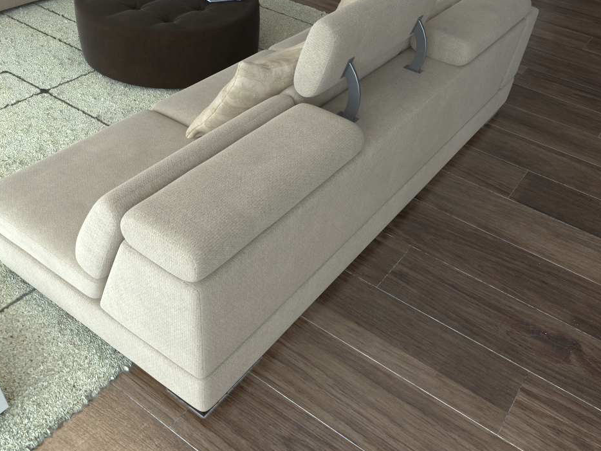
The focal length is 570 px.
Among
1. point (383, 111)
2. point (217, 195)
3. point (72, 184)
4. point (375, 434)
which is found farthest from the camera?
point (383, 111)

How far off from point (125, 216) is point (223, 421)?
2.40 feet

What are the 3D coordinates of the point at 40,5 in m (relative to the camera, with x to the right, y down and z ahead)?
(-1.75, -1.48, 3.85)

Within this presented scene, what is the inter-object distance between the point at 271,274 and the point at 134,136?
0.88m

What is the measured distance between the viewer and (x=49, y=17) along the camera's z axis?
147 inches

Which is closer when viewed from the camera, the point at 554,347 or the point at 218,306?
the point at 218,306

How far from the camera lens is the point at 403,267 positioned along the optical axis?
2.28 metres

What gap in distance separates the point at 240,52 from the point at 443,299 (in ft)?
6.11

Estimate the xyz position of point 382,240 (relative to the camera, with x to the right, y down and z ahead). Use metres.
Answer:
(0.34, 0.06, 2.39)

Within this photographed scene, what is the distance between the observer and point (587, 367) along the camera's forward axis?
1981mm

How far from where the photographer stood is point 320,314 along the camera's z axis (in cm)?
206

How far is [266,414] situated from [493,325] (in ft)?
2.98

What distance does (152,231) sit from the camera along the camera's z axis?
1313 millimetres

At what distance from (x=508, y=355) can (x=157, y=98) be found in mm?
2159

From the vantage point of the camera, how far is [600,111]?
11.2 feet

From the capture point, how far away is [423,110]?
6.87ft

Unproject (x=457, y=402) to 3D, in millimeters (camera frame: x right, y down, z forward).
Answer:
(505, 568, 1831)

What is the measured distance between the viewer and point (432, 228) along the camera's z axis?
2474mm

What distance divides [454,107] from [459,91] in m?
0.07

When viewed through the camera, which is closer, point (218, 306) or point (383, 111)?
point (218, 306)

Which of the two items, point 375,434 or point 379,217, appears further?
point 379,217

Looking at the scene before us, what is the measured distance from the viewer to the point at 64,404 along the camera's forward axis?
1682 millimetres

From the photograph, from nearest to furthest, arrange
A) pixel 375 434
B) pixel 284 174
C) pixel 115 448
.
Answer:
pixel 284 174, pixel 115 448, pixel 375 434
